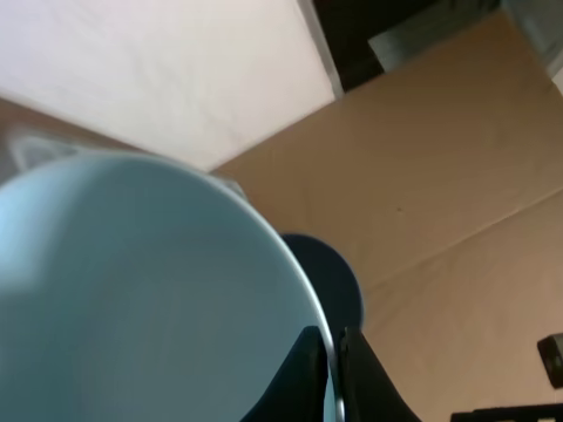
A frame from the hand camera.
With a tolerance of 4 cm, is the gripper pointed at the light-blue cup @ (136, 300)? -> No
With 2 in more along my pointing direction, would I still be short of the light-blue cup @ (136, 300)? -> No
